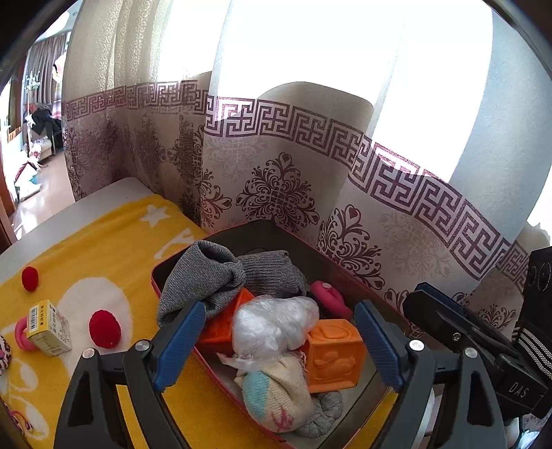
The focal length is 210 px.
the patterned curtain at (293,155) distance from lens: 275 mm.
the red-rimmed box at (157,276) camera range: 190 mm.
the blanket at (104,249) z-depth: 258 mm.
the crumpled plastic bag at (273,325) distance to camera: 143 mm.
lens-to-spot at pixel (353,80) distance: 177 mm.
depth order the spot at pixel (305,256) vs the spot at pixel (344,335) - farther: The spot at pixel (305,256).
